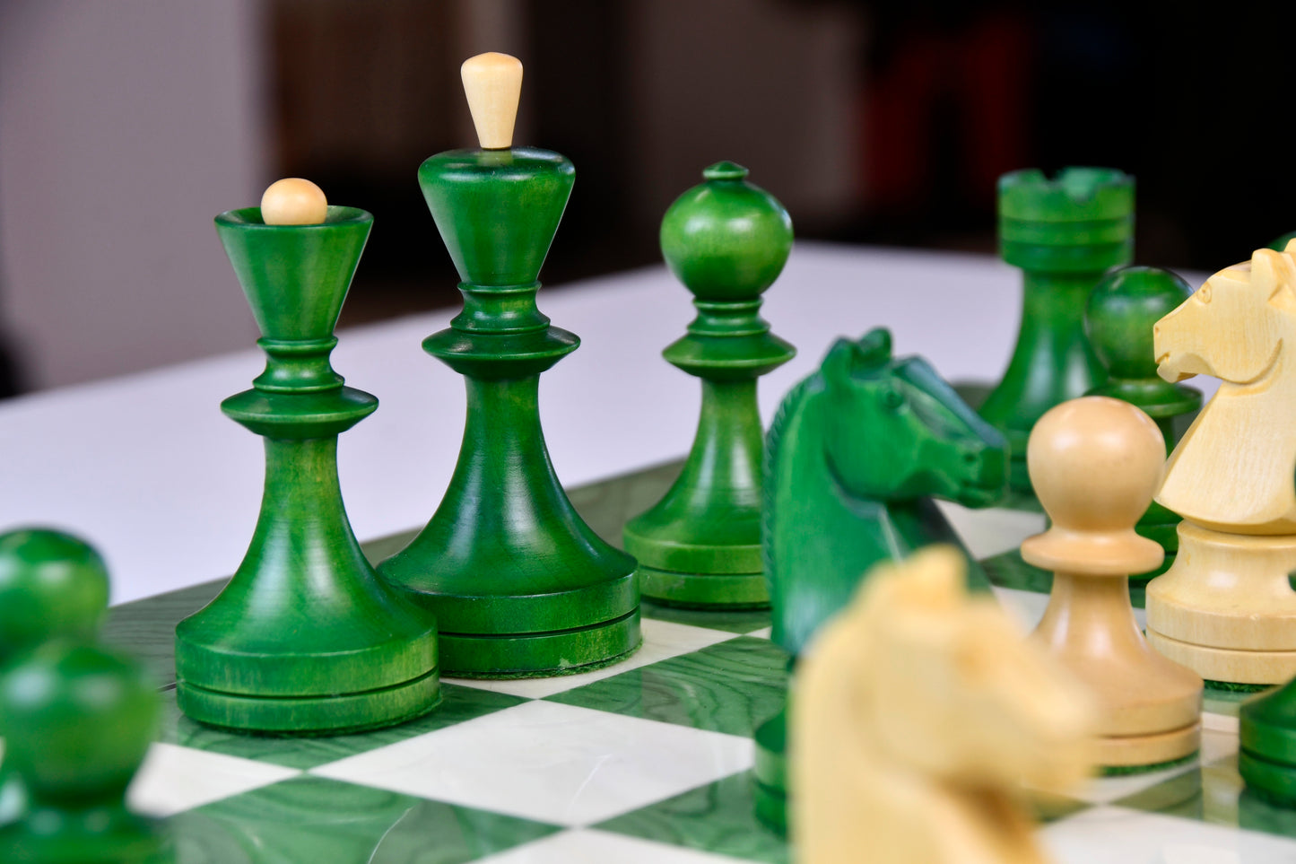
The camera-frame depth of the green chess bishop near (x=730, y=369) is 467 mm.
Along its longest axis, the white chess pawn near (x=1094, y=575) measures 51 mm.
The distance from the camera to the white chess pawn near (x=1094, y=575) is 391 mm.
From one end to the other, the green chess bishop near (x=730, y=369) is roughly 74 mm.
